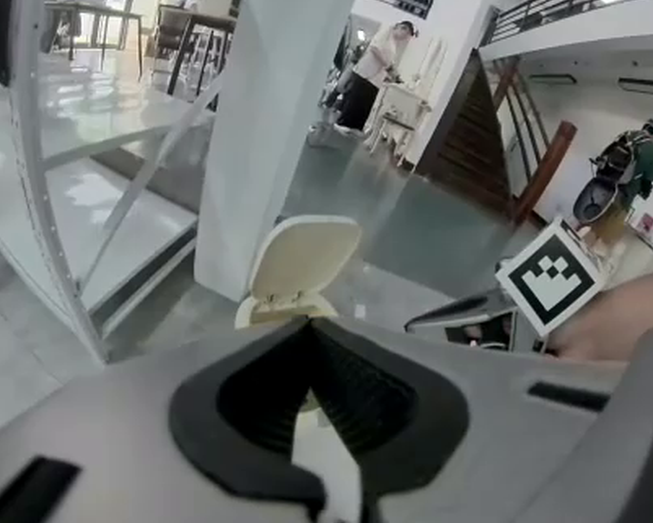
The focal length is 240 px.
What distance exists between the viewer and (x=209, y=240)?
0.78 m

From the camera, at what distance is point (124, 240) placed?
67.8 cm

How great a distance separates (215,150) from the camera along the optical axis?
57.7 cm

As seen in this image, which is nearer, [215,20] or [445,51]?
[215,20]

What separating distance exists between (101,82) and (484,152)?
366.2 cm

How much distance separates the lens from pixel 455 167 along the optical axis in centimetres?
248.1

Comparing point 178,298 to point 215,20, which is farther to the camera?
point 215,20

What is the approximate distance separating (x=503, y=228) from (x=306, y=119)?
2361mm

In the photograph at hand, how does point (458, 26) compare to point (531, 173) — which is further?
point (531, 173)

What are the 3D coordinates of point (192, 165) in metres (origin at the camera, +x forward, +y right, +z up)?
(0.927, -0.592, 0.403)

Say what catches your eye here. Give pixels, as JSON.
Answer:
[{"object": "lid", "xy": [300, 261]}]

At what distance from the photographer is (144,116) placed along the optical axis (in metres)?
0.44

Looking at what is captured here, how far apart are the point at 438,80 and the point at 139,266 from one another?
281.1 centimetres

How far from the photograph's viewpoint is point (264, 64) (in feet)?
1.40

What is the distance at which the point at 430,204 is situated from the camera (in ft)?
6.12

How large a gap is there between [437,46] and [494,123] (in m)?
1.54

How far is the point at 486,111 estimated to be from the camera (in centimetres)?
294.4

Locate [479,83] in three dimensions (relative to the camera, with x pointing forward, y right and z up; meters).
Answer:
(3.173, 2.775, 2.896)
